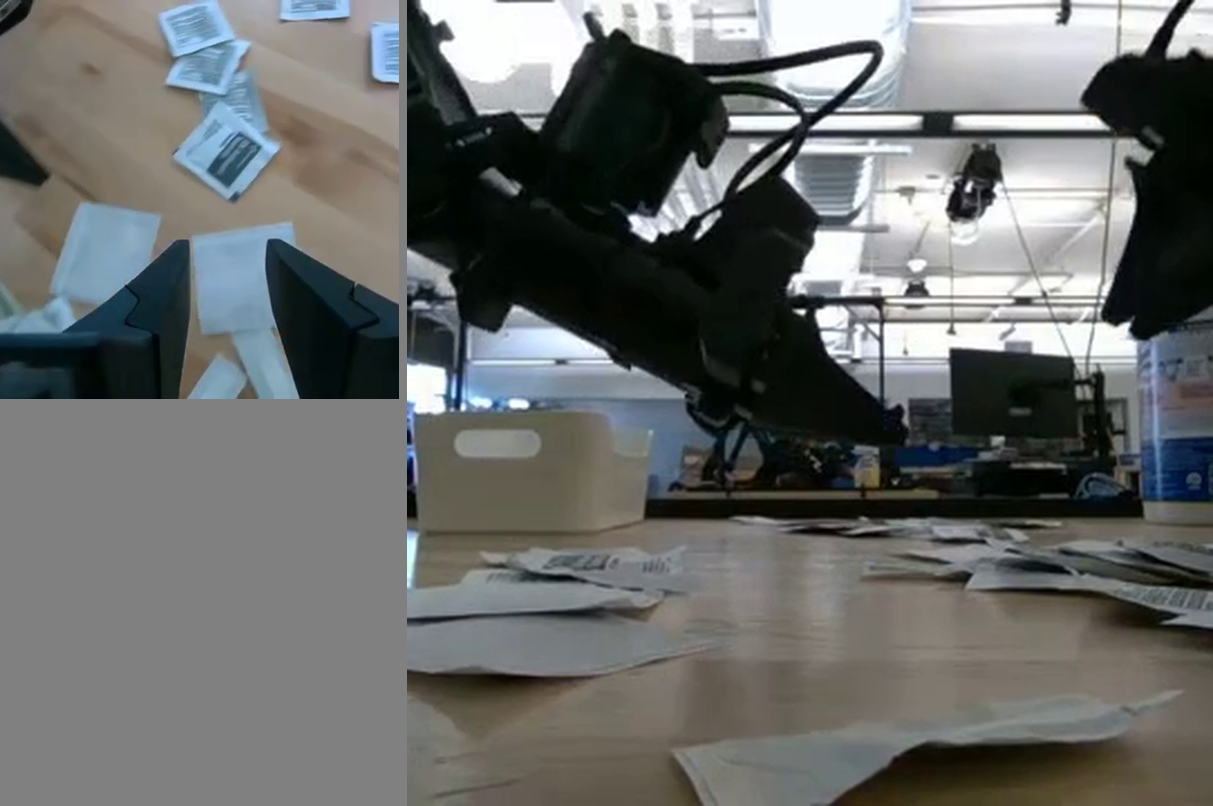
In the pointing direction, the distance still to close between the jaws and the plain white packet at (232, 278) is 0.09 metres.
Relative to where the jaws point in the wrist view, the plain white packet at (232, 278) is 0.07 metres down.
